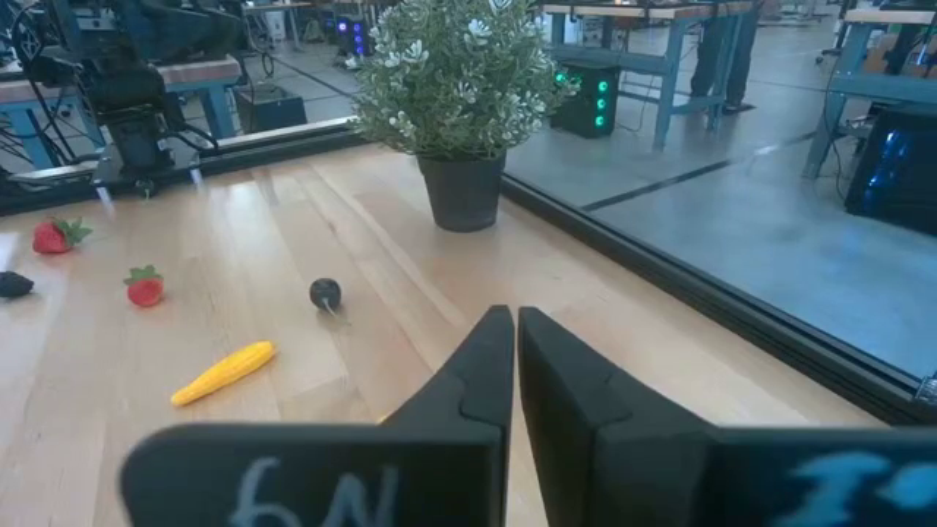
Is the dark berry lost if only the left half of the frame is kept?
no
Of the two sideways gaps around the dark berry, is the gap to the left border the smaller one?
yes
